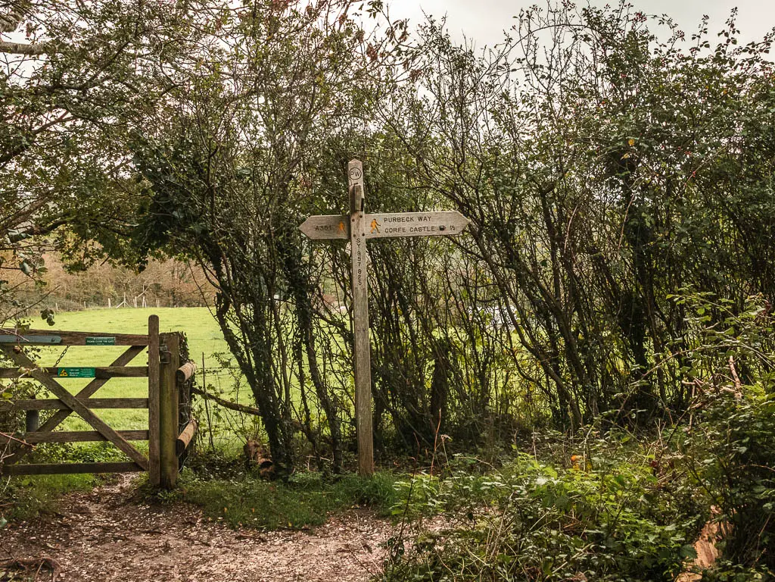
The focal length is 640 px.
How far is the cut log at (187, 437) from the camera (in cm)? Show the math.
Edge pixels: (196, 420), (176, 454)
True size: about 40.2 cm
Apparent size = sqrt((196 - 176)^2 + (454 - 420)^2) = 39 px
Distance = focal length * true size / apparent size = 640 * 40.2 / 39 = 659.7 cm
